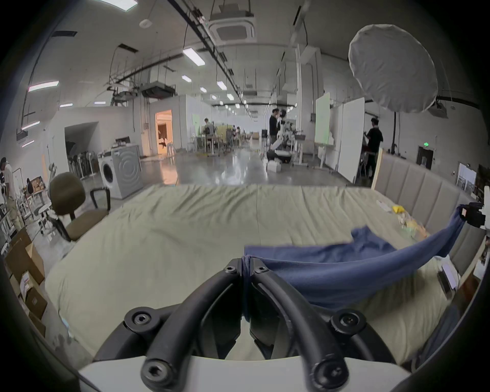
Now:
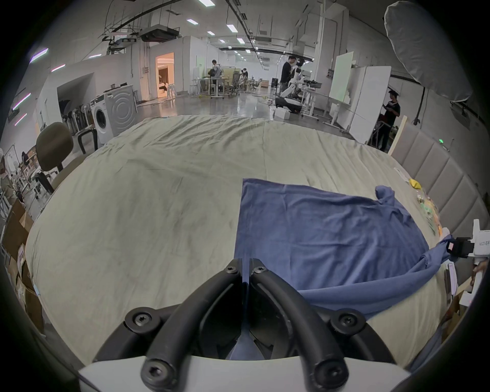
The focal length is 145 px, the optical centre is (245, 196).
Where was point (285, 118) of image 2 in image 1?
[277, 171]
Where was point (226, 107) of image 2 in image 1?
[222, 164]
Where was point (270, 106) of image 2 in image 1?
[262, 159]
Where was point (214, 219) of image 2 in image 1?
hidden
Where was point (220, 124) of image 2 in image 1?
[221, 195]
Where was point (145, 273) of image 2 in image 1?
hidden
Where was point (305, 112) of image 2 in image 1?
[295, 160]
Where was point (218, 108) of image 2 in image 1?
[215, 166]
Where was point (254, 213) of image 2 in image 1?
hidden
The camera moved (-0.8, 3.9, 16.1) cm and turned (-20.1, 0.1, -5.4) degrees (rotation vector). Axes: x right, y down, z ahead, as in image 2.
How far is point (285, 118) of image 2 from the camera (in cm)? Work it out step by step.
Match in image 1: (277, 171)
Lens distortion: too large to triangulate
Depth ≈ 263.5 cm
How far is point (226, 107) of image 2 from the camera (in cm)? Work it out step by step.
Match in image 1: (222, 164)
Lens distortion: too large to triangulate
Depth ≈ 331.4 cm
